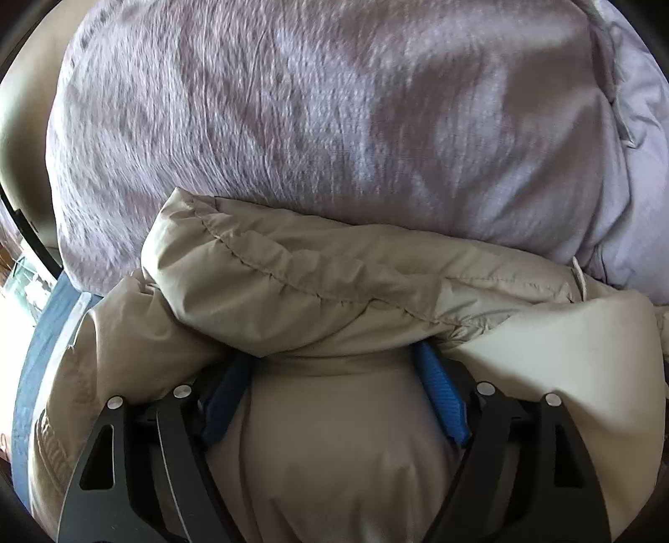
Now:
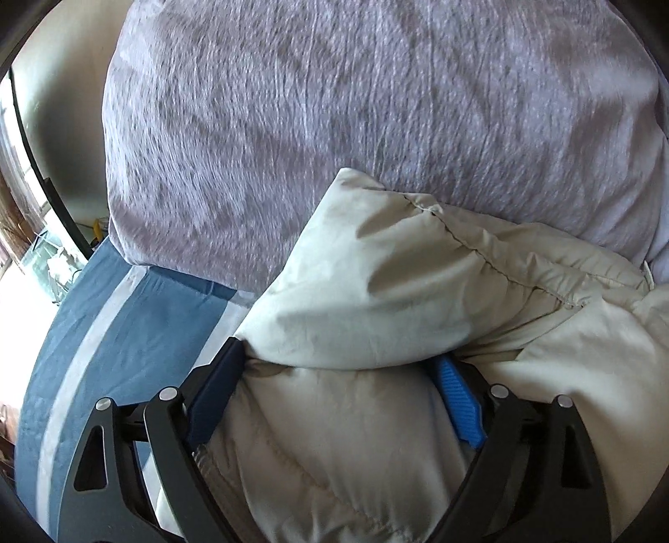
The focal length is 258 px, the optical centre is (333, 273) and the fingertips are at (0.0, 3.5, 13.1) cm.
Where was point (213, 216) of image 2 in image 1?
[118, 252]
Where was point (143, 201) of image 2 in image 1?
[78, 241]
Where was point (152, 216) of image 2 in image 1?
[85, 252]
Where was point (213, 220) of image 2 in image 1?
[119, 255]
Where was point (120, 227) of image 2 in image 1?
[66, 262]
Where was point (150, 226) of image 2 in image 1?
[84, 261]
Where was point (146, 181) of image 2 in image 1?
[77, 226]
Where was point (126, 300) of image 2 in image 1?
[78, 321]
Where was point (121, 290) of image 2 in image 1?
[74, 312]
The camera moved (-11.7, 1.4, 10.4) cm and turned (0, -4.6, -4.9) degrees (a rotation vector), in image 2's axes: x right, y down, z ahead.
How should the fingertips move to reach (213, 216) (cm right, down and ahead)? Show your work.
In image 1: (118, 252)
Lens distortion: too large to triangulate
Depth by eye ≈ 14.0 cm
Right of the camera ≈ -7.1 cm
Down from the camera ≈ -3.4 cm
From the fingertips = (right, down, depth) - fingertips = (-7.1, -3.4, 14.0) - (0.0, 3.5, 13.1) = (-7.1, -6.9, 0.9) cm
Between the fingers? no
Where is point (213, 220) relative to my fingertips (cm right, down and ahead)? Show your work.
In image 1: (119, 255)
Lens distortion: too large to triangulate
Depth by eye ≈ 14.2 cm
Right of the camera ≈ -7.2 cm
Down from the camera ≈ -3.2 cm
From the fingertips = (right, down, depth) - fingertips = (-7.2, -3.2, 14.2) - (0.0, 3.5, 13.1) = (-7.2, -6.7, 1.1) cm
Between the fingers? no
